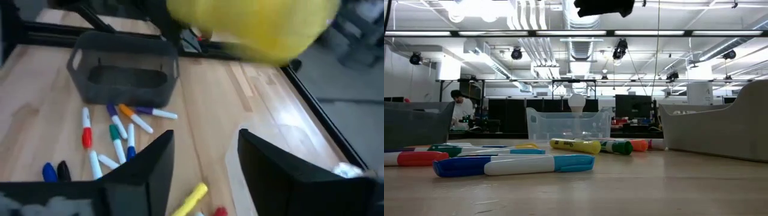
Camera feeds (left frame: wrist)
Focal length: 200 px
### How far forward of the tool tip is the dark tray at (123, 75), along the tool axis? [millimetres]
351 mm

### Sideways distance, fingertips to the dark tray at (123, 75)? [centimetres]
Left 16.8 cm

